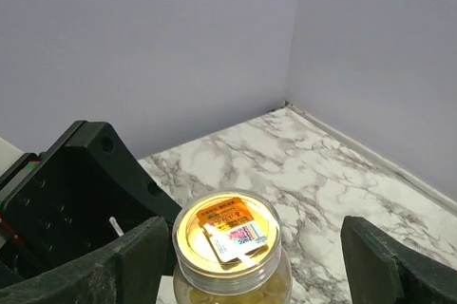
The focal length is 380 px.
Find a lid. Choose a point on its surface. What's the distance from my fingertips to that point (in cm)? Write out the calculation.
Where the fingertips would meet: pixel (254, 223), depth ~ 14.9 cm
Lid: pixel (226, 232), depth ~ 13.4 cm
Forward = object depth - fingertip depth = 13.4 - 14.9 = -1.5 cm
Right of the fingertips ~ -0.9 cm
Down from the fingertips ~ 0.1 cm
Total distance = sqrt(forward**2 + right**2 + down**2) = sqrt((-1.5)**2 + (-0.9)**2 + 0.1**2) = 1.8 cm
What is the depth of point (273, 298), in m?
0.146
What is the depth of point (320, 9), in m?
0.778
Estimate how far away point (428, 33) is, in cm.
63.0
